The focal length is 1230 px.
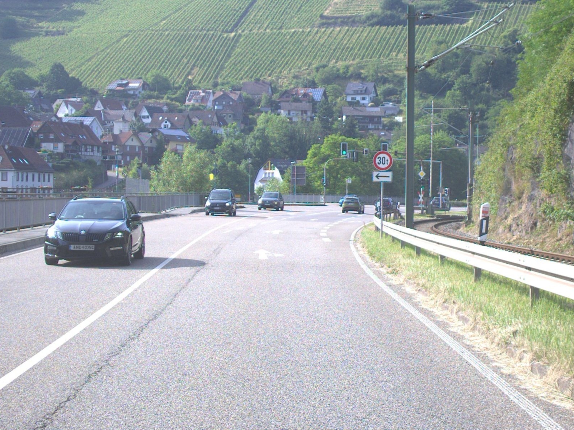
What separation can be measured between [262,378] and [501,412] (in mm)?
2371

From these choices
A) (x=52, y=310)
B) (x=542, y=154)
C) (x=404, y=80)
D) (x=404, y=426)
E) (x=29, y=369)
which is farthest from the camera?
(x=542, y=154)

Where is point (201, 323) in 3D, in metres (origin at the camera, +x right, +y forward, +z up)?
(-1.02, 14.73, -1.29)

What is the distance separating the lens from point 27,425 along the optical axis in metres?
8.25

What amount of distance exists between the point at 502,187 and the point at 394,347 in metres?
55.7

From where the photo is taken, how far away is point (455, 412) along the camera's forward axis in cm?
881

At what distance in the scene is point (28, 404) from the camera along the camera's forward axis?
9.05m

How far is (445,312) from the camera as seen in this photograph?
15986 mm

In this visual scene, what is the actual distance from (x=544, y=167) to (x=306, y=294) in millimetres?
35442

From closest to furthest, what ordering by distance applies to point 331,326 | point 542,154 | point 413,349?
1. point 413,349
2. point 331,326
3. point 542,154

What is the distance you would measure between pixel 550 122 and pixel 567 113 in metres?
6.43

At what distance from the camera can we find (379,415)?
8.60 m

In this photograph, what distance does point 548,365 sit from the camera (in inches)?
397

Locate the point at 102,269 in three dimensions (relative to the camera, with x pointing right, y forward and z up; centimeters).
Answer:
(-370, 2462, -108)

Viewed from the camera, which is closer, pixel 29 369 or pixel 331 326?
pixel 29 369

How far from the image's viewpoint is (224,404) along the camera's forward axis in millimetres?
9088

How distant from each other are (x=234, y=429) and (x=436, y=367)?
3380 mm

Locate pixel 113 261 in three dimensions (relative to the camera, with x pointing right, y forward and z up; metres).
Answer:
(-3.87, 27.46, -1.02)

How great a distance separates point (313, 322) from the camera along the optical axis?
1495 centimetres

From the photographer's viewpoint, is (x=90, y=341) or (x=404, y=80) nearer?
(x=90, y=341)

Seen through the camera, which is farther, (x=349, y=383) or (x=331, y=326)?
(x=331, y=326)

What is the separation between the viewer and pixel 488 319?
45.3 feet

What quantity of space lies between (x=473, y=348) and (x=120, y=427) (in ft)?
16.6
